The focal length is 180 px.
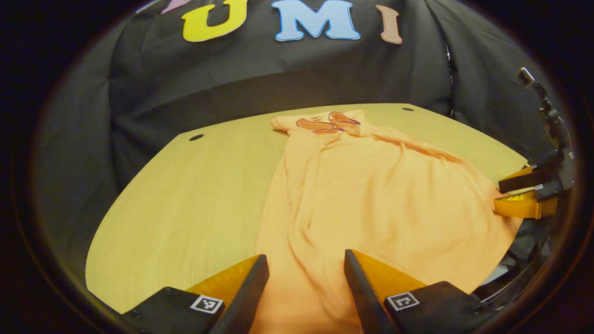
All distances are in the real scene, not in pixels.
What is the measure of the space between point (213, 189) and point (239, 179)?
0.05 m

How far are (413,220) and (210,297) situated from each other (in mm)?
217

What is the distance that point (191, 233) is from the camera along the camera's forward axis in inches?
7.85

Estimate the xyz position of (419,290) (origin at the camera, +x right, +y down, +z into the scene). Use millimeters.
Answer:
(63, 72, 56)

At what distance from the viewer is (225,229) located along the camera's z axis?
0.20 meters

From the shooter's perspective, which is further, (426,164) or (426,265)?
(426,164)

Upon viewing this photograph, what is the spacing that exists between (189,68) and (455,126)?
1.12m

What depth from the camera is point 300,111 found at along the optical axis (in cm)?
71.0

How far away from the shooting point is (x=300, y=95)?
2.361 feet

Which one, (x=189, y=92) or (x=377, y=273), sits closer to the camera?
(x=377, y=273)

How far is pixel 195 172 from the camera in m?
0.35

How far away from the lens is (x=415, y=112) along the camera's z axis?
63.4 cm

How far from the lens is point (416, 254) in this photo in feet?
0.44

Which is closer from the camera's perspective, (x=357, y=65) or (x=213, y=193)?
(x=213, y=193)

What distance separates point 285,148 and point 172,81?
71.4cm

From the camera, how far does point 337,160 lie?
0.31m

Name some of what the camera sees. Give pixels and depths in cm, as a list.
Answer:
- table (192, 195): 27.6 cm

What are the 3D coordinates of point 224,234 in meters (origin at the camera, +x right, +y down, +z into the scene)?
(-0.091, 0.093, 0.196)
